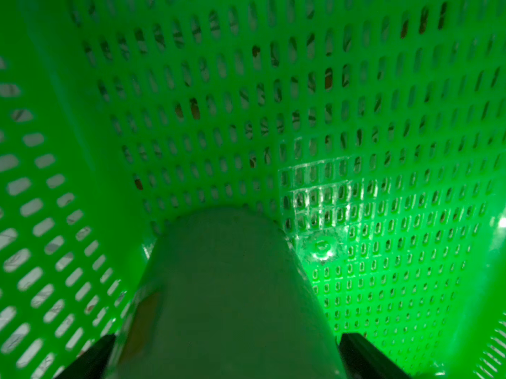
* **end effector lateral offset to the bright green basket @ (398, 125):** right by 3 inches
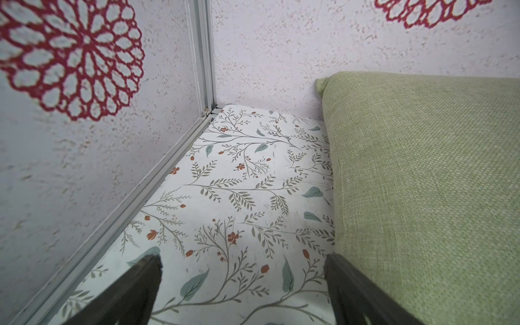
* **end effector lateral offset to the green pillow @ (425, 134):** right by 6 inches
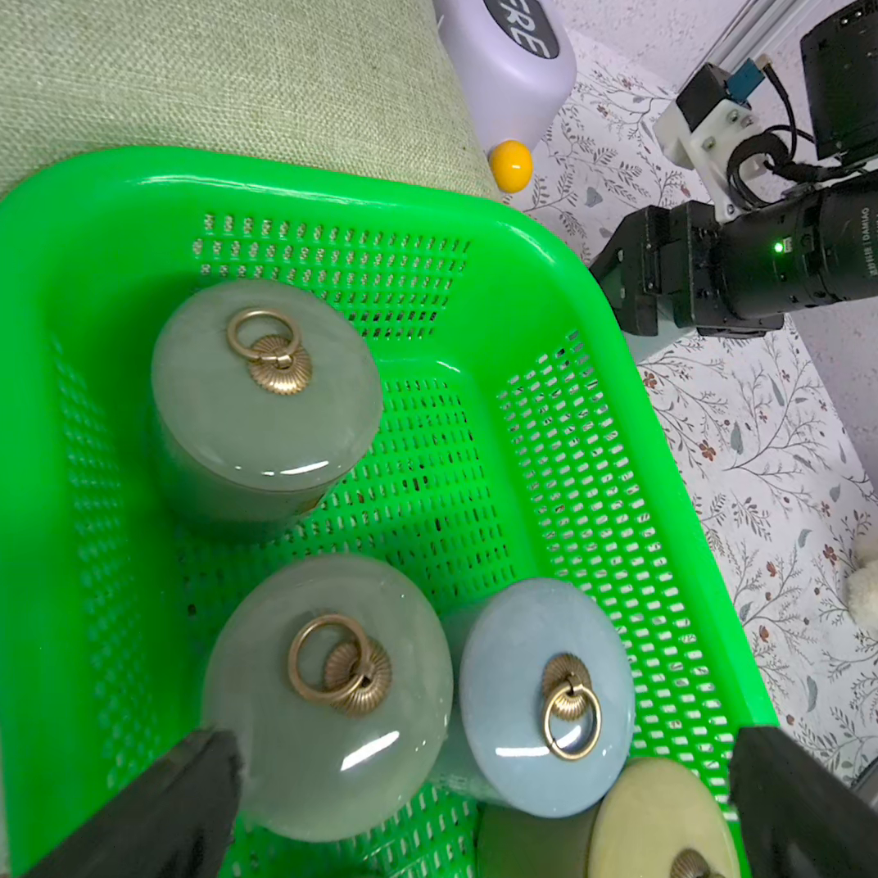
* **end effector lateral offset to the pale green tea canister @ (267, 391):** left by 3 inches
